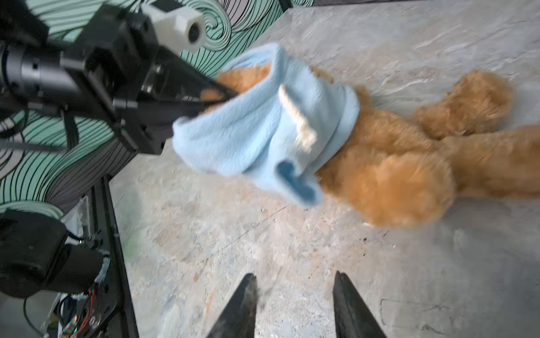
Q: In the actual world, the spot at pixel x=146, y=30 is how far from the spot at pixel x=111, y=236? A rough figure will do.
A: approx. 0.42 meters
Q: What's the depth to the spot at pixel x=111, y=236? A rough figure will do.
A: approx. 0.47 meters
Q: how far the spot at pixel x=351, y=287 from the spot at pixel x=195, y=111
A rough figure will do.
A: approx. 0.16 meters
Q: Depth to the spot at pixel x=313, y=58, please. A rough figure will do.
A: approx. 0.47 meters
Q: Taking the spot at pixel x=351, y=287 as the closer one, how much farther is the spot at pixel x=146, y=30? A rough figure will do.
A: approx. 0.09 meters
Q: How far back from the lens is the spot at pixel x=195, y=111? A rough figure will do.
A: approx. 0.18 meters
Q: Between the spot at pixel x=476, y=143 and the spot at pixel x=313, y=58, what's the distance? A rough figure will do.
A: approx. 0.38 meters
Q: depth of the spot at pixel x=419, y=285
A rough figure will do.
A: approx. 0.19 meters
